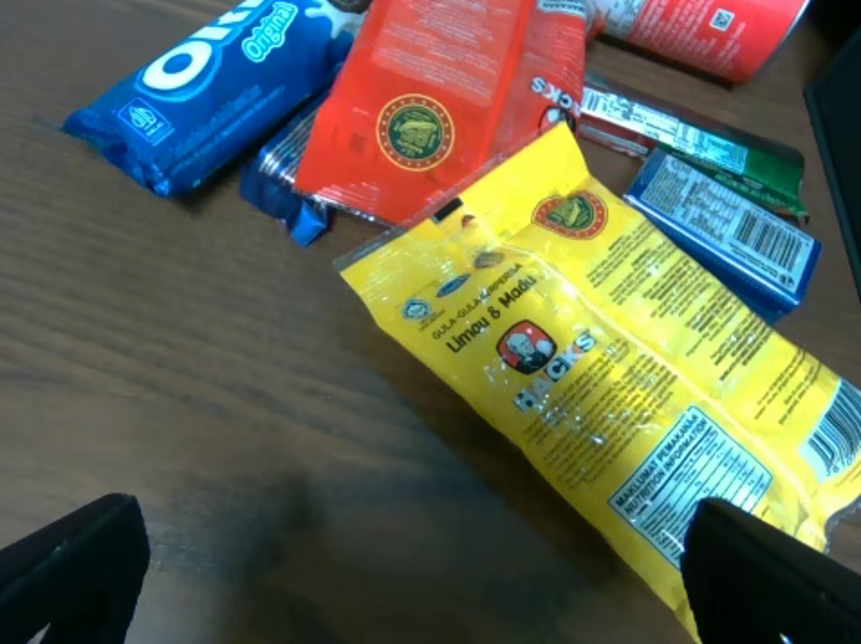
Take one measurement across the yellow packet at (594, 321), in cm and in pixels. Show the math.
Real size ≈ 15.6 cm
Edge pixels: (464, 194), (823, 546)
Size in the image = √((823 − 464)² + (546 − 194)²) = 503 px
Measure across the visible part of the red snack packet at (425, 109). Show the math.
Real size ≈ 10.0 cm
Edge pixels: (322, 109), (578, 109)
Size in the image = 578 − 322 = 256 px
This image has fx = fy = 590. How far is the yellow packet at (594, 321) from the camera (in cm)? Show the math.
Distance from the camera = focal length × real size ÷ size in the image = 590 × 15.6 ÷ 503 = 18.3 cm
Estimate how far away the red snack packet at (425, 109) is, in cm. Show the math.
Distance from the camera = focal length × real size ÷ size in the image = 590 × 10.0 ÷ 256 = 23.0 cm
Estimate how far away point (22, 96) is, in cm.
23.9
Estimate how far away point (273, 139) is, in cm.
22.8
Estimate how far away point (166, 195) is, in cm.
20.9
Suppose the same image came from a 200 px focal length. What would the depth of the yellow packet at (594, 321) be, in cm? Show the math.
Distance from the camera = focal length × real size ÷ size in the image = 200 × 15.6 ÷ 503 = 6.2 cm
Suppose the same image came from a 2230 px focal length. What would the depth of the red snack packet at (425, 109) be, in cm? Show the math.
Distance from the camera = focal length × real size ÷ size in the image = 2230 × 10.0 ÷ 256 = 87.1 cm
